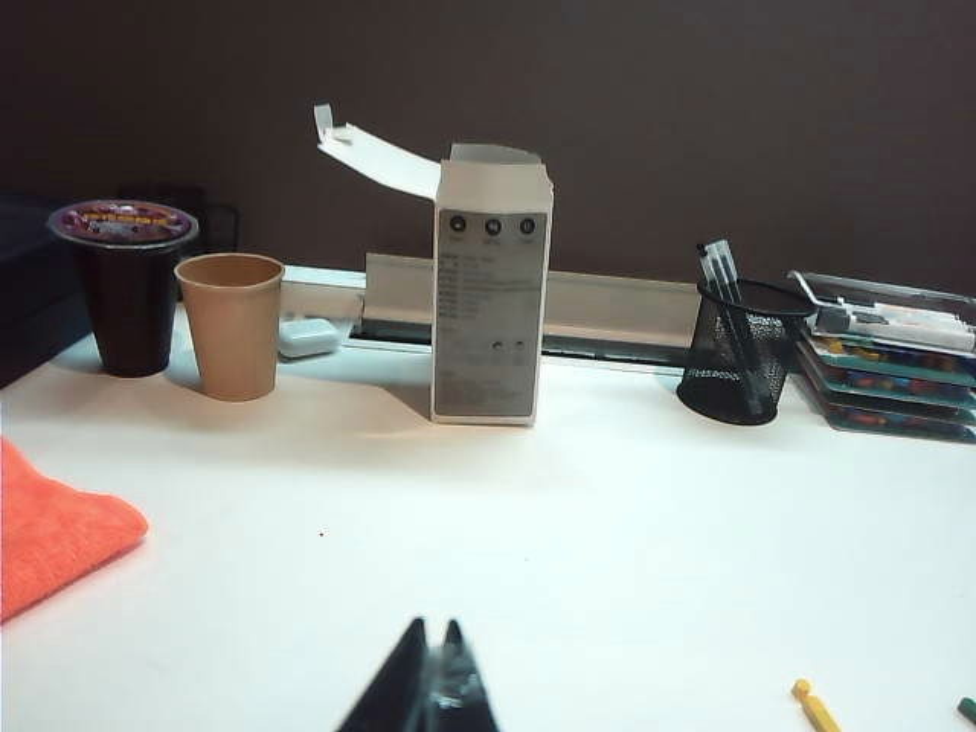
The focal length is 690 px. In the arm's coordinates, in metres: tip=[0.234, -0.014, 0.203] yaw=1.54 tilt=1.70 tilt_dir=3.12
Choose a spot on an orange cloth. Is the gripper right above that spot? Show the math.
Orange cloth: at (54, 526)
Going straight down, the gripper lands: below the image
Error right in the image ~ -0.214 m
Error up in the image ~ 0.227 m
Image right, in the arm's axes = (cos(yaw), sin(yaw)) = (cos(1.54), sin(1.54)) = (0.031, 1.000)
Image up, in the arm's axes = (-sin(yaw), cos(yaw)) = (-1.000, 0.031)
Move = error right * image right + error up * image up = -0.214 * (0.031, 1.000) + 0.227 * (-1.000, 0.031) = (-0.234, -0.207) m
Target = tip + move = (0.234, -0.014) + (-0.234, -0.207) = (0.000, -0.221) m
Length of the move = sqrt((-0.234)**2 + (-0.207)**2) = 0.312 m
Lined up (within 0.02 m)? 0.312 >= 0.02, so no
